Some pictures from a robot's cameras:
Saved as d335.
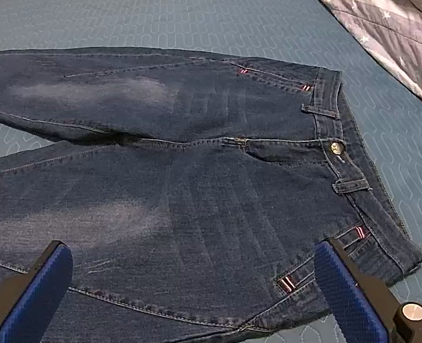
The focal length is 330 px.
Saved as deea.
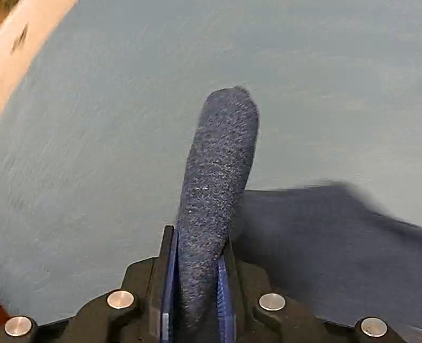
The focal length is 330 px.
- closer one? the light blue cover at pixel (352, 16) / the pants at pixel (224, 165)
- the pants
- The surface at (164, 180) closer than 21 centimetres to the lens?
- no
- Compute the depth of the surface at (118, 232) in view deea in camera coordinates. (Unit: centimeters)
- 42.1 centimetres
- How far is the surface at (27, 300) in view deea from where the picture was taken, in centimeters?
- 44.1 centimetres
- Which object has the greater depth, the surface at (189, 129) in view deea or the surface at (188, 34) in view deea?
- the surface at (188, 34) in view deea
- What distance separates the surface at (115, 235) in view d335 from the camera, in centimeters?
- 31.7 centimetres
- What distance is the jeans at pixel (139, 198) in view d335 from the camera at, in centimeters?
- 34.6 centimetres
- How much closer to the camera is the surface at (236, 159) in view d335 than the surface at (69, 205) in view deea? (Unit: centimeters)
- 10.2 centimetres
